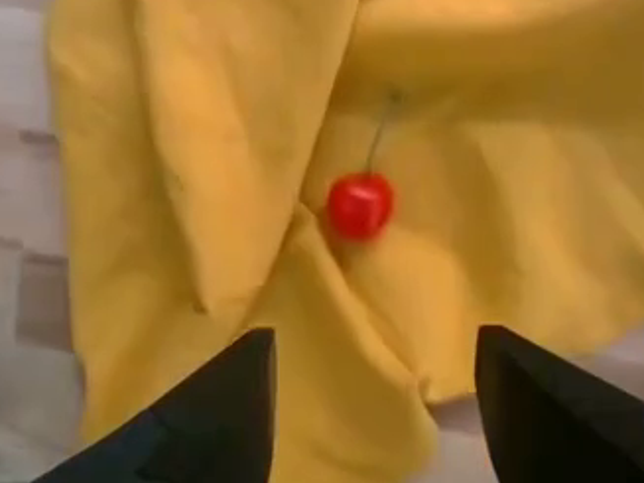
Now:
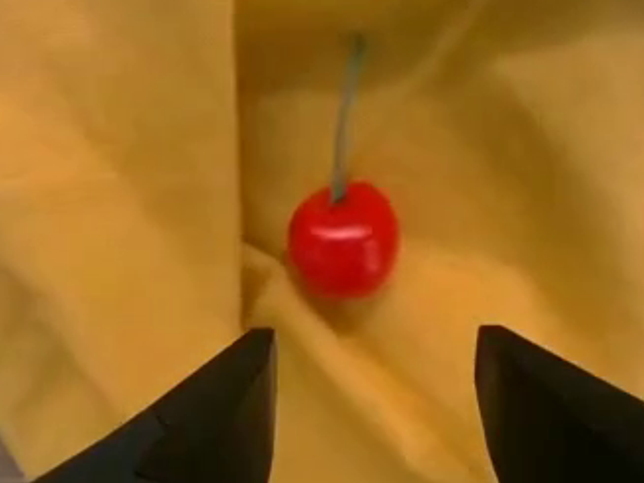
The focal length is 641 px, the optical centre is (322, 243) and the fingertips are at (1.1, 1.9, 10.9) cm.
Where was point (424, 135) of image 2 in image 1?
[419, 158]
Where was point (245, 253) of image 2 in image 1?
[297, 204]
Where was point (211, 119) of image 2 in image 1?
[311, 110]
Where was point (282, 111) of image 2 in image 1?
[340, 126]
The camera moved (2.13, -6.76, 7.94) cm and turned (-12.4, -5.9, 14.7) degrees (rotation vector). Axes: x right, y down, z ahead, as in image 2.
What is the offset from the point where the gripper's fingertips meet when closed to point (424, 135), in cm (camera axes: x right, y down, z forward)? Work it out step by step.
Match in image 1: (419, 158)
Lens distortion: small
With the camera's turn undone = (419, 158) rotated by (12.4, 5.9, -14.7) degrees = (450, -25)
Disparity in y = -25 - 135 = -160 px
Pixels from centre = -25 - 243 = -268 px
Depth = (focal length × move down - pixels from centre × move ahead) / disparity = (641 × (-6.76) - (-268) × 7.94) / (-160) = (-4333.16 - (-2127.92)) / (-160) = -2205.24 / (-160) = 13.8 cm
Right of the camera = (x - centre x) × depth / focal length = (424 - 322) × 13.8 / 641 = 2.2 cm
Down from the camera = (y - centre y) × depth / focal length = (135 - 243) × 13.8 / 641 = -2.3 cm
Offset = (right, down, depth) - fingertips = (2.2, -2.3, 13.8) - (1.1, 1.9, 10.9) = (1.1, -4.2, 2.9) cm
If I closed now, would that point be between the fingertips? no
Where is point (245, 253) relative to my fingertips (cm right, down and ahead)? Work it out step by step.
Match in image 1: (297, 204)
Lens distortion: small
With the camera's turn undone = (297, 204) rotated by (12.4, 5.9, -14.7) degrees = (335, 61)
Disparity in y = 61 - 253 = -192 px
Pixels from centre = 61 - 243 = -182 px
Depth = (focal length × move down - pixels from centre × move ahead) / disparity = (641 × (-6.76) - (-182) × 7.94) / (-192) = (-4333.16 - (-1445.08)) / (-192) = -2888.08 / (-192) = 15.0 cm
Right of the camera = (x - centre x) × depth / focal length = (245 - 322) × 15.0 / 641 = -1.8 cm
Down from the camera = (y - centre y) × depth / focal length = (253 - 243) × 15.0 / 641 = 0.2 cm
Offset = (right, down, depth) - fingertips = (-1.8, 0.2, 15.0) - (1.1, 1.9, 10.9) = (-2.9, -1.7, 4.1) cm
If I closed now, would that point be between the fingertips? no
